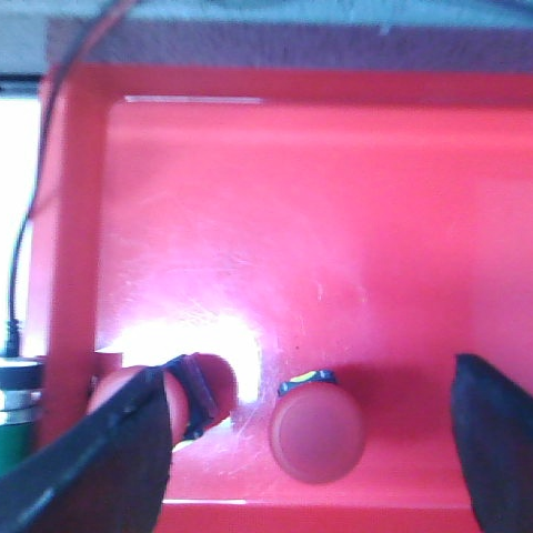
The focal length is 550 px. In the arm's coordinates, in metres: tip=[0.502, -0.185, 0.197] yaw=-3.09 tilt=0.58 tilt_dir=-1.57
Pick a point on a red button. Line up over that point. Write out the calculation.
Red button: pixel (318, 432)
Going straight down, the gripper lands at: (309, 390)
Gap right in the image: about 0.003 m
Gap up in the image: about -0.016 m
Image right, in the arm's axes = (cos(yaw), sin(yaw)) = (cos(-3.09), sin(-3.09)) = (-0.999, -0.052)
Image up, in the arm's axes = (-sin(yaw), cos(yaw)) = (0.052, -0.999)
Move = gap right * image right + gap up * image up = 0.003 * (-0.999, -0.052) + (-0.016) * (0.052, -0.999) = (-0.004, 0.016) m
Goal = tip + move = (0.502, -0.185) + (-0.004, 0.016) = (0.498, -0.169) m
Distance to move = sqrt((-0.004)^2 + 0.016^2) = 0.016 m
Lined up before moving (within 0.02 m)? 0.016 < 0.02, so yes
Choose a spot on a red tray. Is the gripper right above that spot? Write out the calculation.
Red tray: pixel (398, 222)
Going straight down, the gripper lands at: (309, 390)
Gap right in the image: about 0.053 m
Gap up in the image: about 0.086 m
Image right, in the arm's axes = (cos(yaw), sin(yaw)) = (cos(-3.09), sin(-3.09)) = (-0.999, -0.052)
Image up, in the arm's axes = (-sin(yaw), cos(yaw)) = (0.052, -0.999)
Move = gap right * image right + gap up * image up = 0.053 * (-0.999, -0.052) + 0.086 * (0.052, -0.999) = (-0.048, -0.089) m
Goal = tip + move = (0.502, -0.185) + (-0.048, -0.089) = (0.454, -0.274) m
Distance to move = sqrt((-0.048)^2 + (-0.089)^2) = 0.101 m
Lined up (within 0.02 m)? 0.101 >= 0.02, so no
